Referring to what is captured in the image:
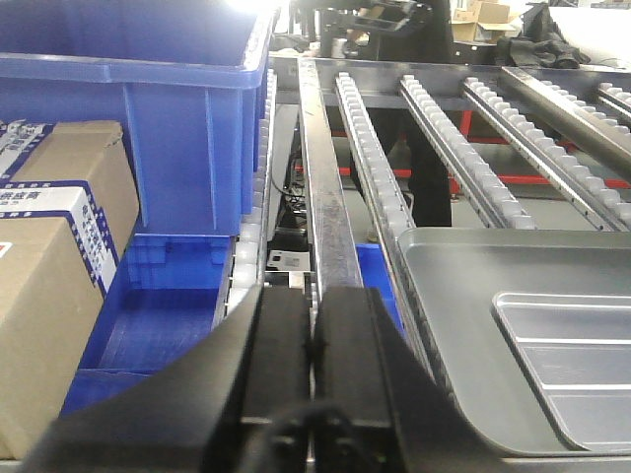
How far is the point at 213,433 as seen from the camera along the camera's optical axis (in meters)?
0.06

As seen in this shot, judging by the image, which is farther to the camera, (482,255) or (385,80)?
(385,80)

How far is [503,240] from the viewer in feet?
1.58

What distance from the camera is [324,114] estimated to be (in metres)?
0.85

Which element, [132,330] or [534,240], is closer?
[534,240]

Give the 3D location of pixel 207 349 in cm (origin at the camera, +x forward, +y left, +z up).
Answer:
(8.7, 1.7, -2.4)

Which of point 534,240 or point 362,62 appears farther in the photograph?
point 362,62

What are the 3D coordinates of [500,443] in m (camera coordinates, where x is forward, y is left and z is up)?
(0.295, -0.117, -0.137)

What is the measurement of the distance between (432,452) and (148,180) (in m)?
0.40

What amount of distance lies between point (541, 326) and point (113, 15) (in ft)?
2.48

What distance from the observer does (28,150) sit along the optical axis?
36.1cm

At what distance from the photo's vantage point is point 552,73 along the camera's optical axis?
1.03m

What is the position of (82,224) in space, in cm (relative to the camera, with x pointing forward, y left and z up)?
(34.7, 15.6, -0.6)

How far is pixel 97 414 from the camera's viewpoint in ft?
0.20

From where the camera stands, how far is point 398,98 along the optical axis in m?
1.10

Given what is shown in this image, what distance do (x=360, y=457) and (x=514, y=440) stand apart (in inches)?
10.91

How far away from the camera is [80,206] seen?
33.8 cm

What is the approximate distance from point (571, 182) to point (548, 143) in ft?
0.39

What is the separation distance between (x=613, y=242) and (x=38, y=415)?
1.681 feet

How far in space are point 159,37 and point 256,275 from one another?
1.671 feet

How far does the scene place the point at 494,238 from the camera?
0.48 m

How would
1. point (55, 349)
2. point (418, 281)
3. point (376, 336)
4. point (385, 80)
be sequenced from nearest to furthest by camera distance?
point (376, 336) < point (55, 349) < point (418, 281) < point (385, 80)

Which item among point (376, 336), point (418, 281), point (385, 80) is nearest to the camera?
point (376, 336)
